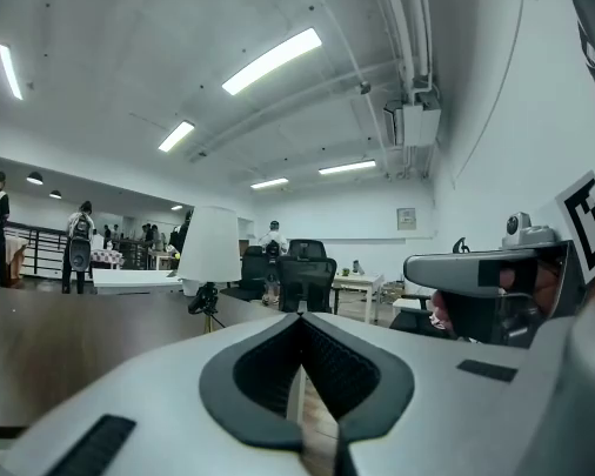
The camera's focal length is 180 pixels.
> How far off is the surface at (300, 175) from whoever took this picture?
4.83 m
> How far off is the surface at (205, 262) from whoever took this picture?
0.36 m
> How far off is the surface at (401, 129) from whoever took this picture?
2.18 m
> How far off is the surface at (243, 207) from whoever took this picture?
5.93 m
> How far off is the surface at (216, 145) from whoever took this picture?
3.48 m
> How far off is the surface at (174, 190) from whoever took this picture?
3.90 m
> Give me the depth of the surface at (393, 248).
4.09 m
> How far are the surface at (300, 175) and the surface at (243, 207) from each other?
2.33 m
